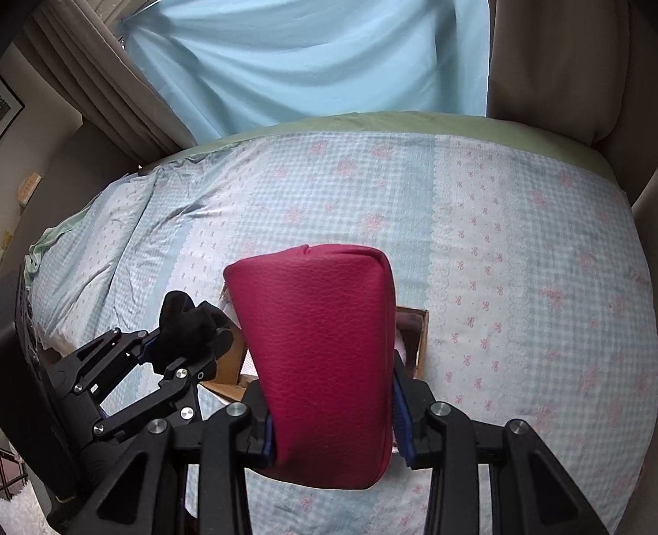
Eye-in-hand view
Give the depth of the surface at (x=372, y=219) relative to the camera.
50.9 centimeters, roughly.
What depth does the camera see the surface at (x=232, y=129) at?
It's about 110.9 centimeters away.
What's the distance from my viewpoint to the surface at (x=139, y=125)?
That's 83.3 centimeters.
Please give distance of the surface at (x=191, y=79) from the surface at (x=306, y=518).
Roughly 143.4 centimeters.
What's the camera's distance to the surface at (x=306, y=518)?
It's 29.9 centimeters away.
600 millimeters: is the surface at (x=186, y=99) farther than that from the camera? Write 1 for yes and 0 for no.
1
